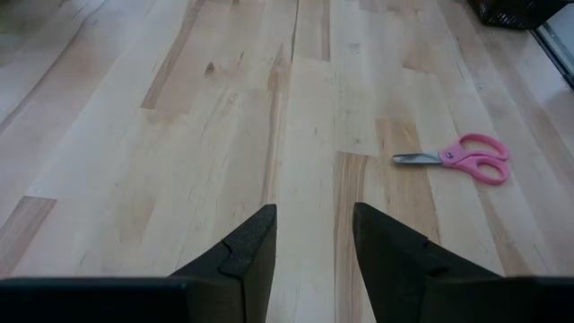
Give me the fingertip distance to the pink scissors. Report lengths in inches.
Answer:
Approx. 8.3 inches.
